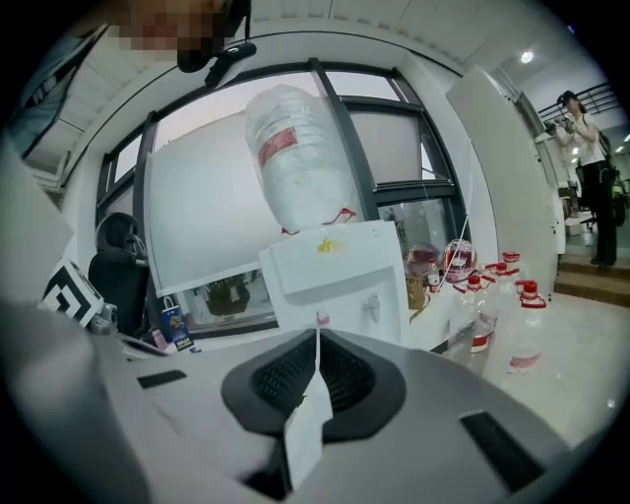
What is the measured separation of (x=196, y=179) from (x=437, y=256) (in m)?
2.003

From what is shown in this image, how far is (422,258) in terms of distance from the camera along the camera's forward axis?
3.593ft

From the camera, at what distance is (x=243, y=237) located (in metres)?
0.883

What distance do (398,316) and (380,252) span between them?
0.166m

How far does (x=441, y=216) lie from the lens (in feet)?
3.524

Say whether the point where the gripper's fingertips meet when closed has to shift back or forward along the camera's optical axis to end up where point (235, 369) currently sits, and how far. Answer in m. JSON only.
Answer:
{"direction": "back", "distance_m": 0.054}

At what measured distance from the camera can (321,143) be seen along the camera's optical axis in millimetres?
322

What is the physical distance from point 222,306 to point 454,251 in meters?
1.680

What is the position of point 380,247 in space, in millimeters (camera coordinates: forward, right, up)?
(294, 133, 14)

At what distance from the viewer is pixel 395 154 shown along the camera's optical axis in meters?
0.985

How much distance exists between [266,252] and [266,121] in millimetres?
365

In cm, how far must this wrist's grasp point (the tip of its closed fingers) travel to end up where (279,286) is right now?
19.0

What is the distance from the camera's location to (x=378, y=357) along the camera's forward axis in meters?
0.065

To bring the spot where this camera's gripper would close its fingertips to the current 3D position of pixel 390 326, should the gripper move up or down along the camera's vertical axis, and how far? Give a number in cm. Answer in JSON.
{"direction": "down", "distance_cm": 12.7}

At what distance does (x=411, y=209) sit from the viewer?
1.038 metres

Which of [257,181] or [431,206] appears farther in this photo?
[431,206]

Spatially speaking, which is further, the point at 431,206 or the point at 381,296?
the point at 431,206

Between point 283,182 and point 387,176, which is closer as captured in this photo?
point 283,182

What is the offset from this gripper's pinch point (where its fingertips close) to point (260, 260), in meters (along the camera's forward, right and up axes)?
(0.176, -0.103, 0.041)

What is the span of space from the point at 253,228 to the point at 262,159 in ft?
1.948

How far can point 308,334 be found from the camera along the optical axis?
9.9cm

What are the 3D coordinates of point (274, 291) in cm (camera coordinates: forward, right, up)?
(28.5, -8.4, -7.5)

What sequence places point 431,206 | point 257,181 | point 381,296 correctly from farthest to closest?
1. point 431,206
2. point 257,181
3. point 381,296

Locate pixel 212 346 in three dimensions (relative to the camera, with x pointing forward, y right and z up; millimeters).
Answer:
(730, -652, -576)

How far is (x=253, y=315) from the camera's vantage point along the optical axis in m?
0.971

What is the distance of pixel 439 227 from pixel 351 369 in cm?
150.7

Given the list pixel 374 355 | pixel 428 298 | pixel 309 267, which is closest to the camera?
pixel 374 355
